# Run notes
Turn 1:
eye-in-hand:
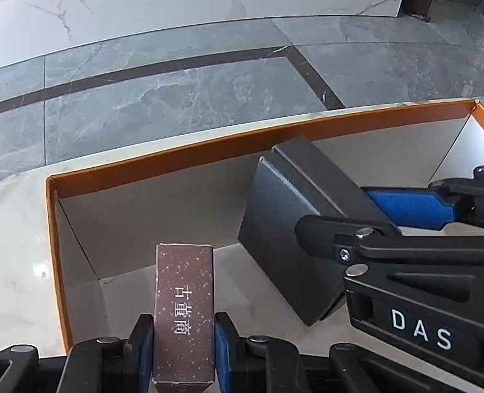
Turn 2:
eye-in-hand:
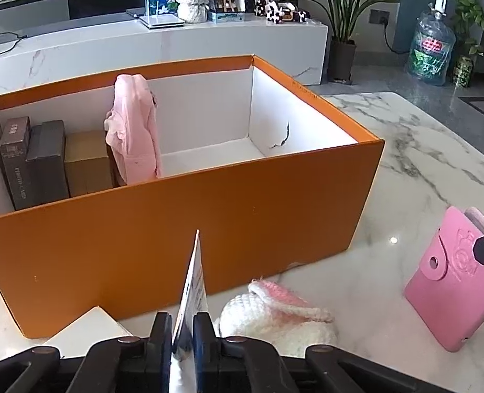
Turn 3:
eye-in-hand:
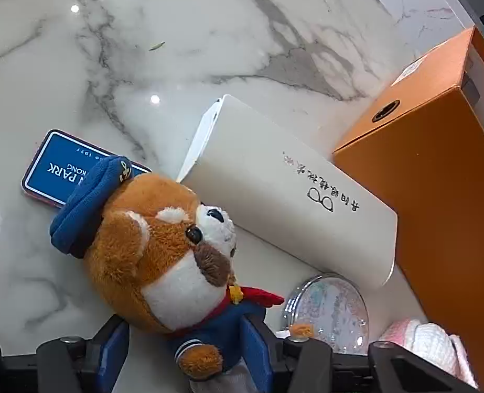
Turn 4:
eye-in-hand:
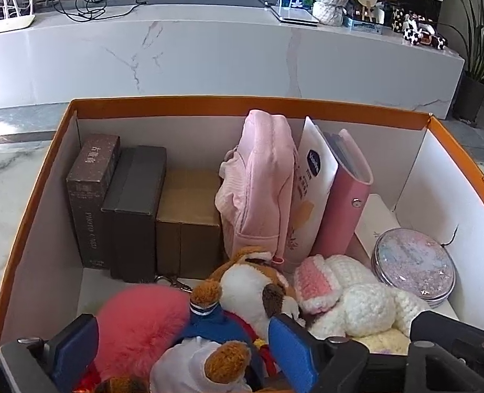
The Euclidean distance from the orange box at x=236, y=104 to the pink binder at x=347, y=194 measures 4 inches.
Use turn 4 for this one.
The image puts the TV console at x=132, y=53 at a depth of 49 inches.
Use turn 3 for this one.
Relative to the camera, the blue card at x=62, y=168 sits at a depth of 7 inches.
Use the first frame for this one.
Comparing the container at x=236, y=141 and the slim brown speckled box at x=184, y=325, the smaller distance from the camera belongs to the slim brown speckled box.
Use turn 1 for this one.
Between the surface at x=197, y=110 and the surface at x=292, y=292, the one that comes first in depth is the surface at x=292, y=292.
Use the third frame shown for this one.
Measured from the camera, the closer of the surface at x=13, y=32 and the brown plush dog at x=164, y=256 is the brown plush dog at x=164, y=256.
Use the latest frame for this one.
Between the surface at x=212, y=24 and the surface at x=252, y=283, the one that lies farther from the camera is the surface at x=212, y=24.
